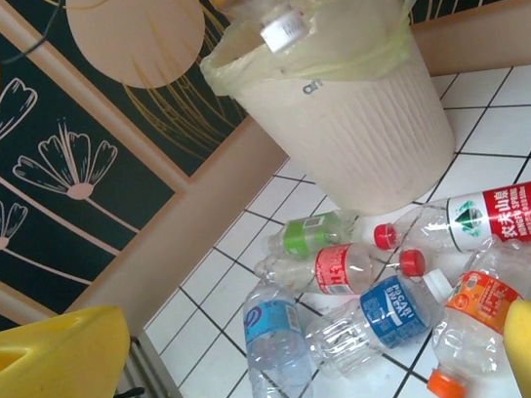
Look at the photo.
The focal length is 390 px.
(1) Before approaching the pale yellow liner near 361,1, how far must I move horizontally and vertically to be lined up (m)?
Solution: right 0.051 m, up 0.063 m
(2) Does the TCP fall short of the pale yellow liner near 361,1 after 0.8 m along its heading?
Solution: nope
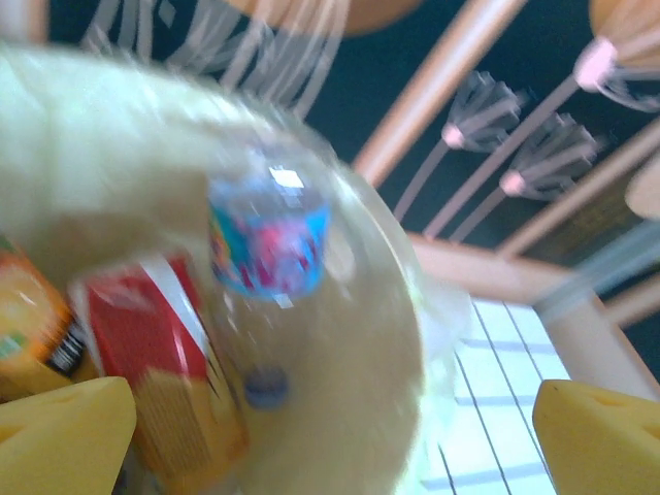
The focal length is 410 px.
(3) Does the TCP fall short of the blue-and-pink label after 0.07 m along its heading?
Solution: yep
